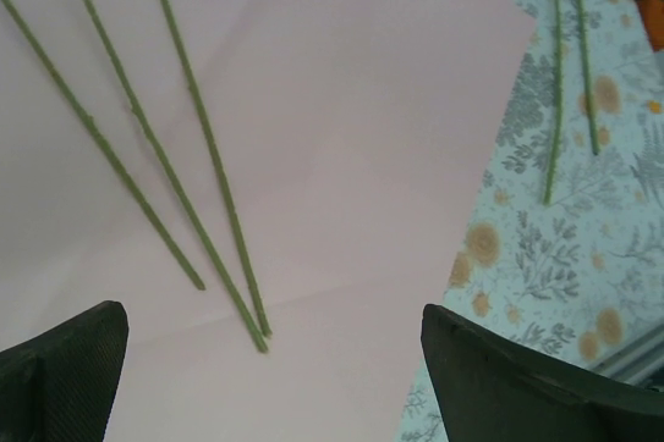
Input: What side-to-side motion aligns the claw with the paper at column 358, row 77?
Output: The lateral offset of the paper from the gripper fingertips is 2.8 inches to the right.
Input: How far must you still advance to be level with the paper?
Output: To be level with the paper, the gripper must still advance 11.5 inches.
